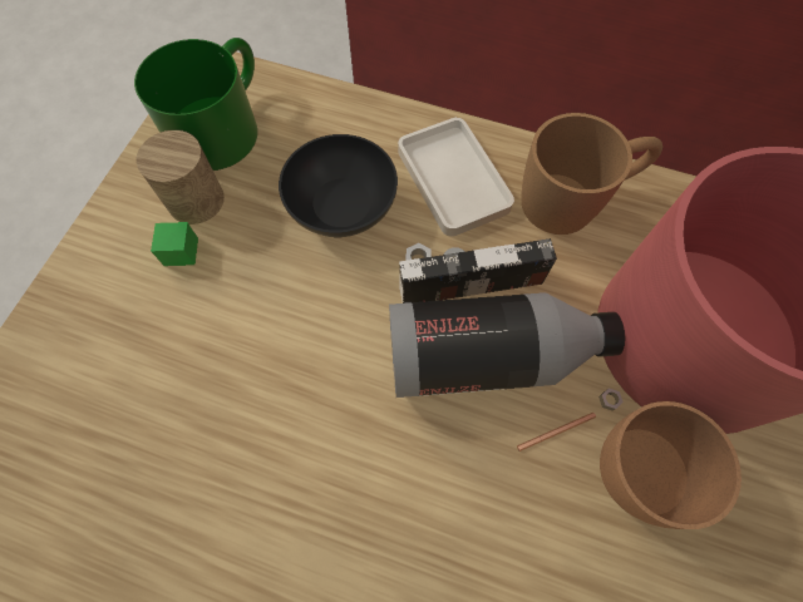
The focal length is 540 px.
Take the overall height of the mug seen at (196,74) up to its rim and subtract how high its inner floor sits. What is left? about 6.0 centimeters
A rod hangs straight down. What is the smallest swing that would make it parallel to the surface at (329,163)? about 45 deg
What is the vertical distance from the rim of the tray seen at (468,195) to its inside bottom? about 0.9 centimeters
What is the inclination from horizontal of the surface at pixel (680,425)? about 83 deg
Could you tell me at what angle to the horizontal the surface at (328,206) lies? about 0 deg
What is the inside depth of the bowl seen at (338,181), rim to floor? about 2.9 centimeters
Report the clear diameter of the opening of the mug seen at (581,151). about 6.5 centimeters
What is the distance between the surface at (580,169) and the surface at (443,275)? about 16.4 centimeters
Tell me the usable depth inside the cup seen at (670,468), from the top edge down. about 4.6 centimeters
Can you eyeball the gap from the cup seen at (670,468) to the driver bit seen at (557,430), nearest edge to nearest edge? about 1.5 centimeters
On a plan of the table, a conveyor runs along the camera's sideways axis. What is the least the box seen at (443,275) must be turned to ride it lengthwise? about 10 deg
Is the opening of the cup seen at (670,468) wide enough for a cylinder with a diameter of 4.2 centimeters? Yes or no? yes
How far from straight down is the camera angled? about 23 deg
